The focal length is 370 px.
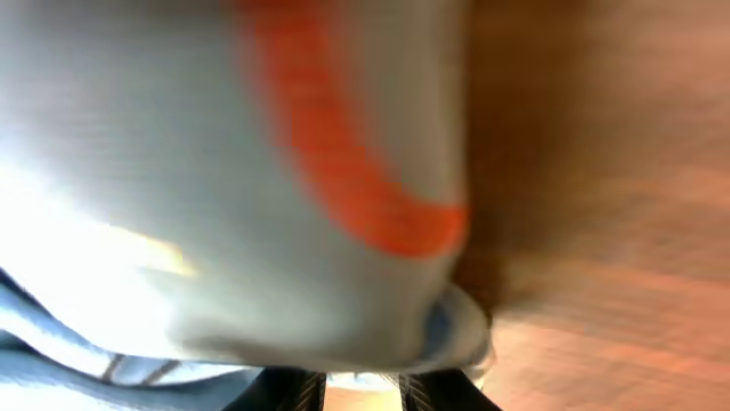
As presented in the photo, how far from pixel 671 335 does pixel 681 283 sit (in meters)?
0.014

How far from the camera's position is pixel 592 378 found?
0.091 meters

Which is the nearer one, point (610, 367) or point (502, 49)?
point (502, 49)

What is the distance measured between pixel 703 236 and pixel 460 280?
47mm

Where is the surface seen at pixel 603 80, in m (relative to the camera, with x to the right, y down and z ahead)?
(0.041, -0.021, 0.062)

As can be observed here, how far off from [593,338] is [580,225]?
3.1cm

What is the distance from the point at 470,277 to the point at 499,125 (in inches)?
1.50

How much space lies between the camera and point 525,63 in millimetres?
64

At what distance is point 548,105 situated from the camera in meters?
0.066

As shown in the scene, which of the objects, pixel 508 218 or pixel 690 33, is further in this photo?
pixel 508 218

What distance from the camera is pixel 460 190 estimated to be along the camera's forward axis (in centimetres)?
8.1

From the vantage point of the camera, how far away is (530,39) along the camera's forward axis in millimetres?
62

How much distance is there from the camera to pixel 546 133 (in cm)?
6.8

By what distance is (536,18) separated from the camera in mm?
61

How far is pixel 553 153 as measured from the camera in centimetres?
7.0

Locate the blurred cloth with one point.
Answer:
[228, 171]

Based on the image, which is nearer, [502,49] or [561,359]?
[502,49]

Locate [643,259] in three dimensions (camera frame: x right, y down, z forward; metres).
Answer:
(0.057, 0.011, 0.074)
